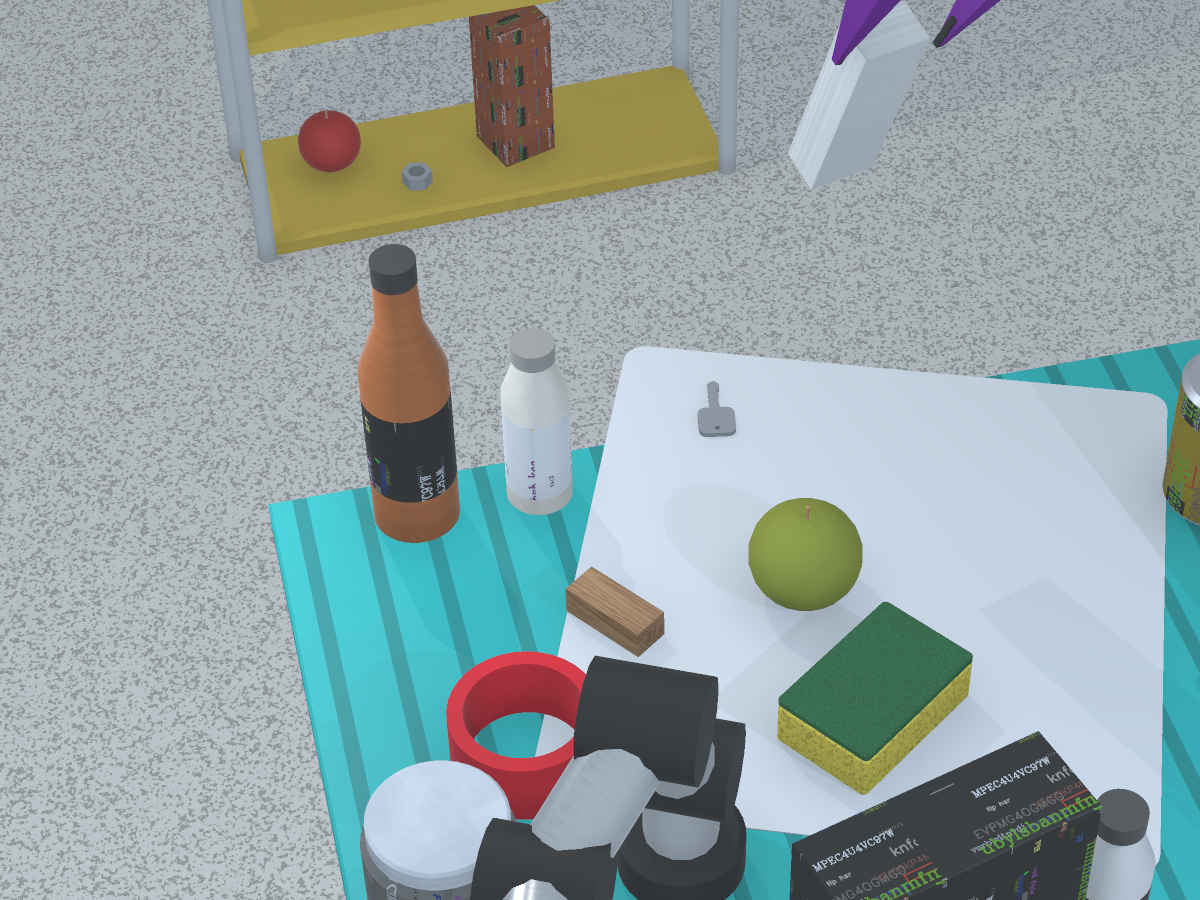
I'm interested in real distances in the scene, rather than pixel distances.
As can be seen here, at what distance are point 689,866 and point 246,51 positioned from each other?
1610 millimetres

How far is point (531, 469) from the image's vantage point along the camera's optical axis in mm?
1840

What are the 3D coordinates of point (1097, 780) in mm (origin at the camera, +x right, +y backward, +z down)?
(312, -1697, 208)

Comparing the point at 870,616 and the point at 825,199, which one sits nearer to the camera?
the point at 870,616

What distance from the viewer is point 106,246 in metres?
3.237

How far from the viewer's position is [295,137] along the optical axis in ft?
10.992

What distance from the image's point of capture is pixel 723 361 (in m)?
1.976

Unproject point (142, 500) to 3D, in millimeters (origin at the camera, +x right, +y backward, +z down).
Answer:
(-497, -2935, 55)

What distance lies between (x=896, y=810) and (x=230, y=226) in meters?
1.981

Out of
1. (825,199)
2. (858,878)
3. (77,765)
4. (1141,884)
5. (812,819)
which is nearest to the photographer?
(858,878)

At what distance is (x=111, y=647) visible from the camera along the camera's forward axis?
278.6 centimetres

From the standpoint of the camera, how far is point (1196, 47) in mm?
3471

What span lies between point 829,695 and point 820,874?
30.6 cm

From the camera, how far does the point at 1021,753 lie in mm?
1453

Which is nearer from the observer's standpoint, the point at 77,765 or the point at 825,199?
the point at 77,765

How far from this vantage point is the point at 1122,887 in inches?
59.64

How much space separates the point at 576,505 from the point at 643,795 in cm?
48.4

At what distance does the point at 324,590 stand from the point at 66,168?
5.418ft

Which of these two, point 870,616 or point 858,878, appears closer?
point 858,878

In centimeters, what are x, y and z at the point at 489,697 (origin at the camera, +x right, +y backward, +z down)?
(-7.0, -172.2, 15.8)

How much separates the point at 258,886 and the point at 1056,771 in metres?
1.284

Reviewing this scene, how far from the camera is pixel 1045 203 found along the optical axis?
325.8 cm

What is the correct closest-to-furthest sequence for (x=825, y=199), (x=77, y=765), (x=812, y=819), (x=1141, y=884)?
1. (x=1141, y=884)
2. (x=812, y=819)
3. (x=77, y=765)
4. (x=825, y=199)
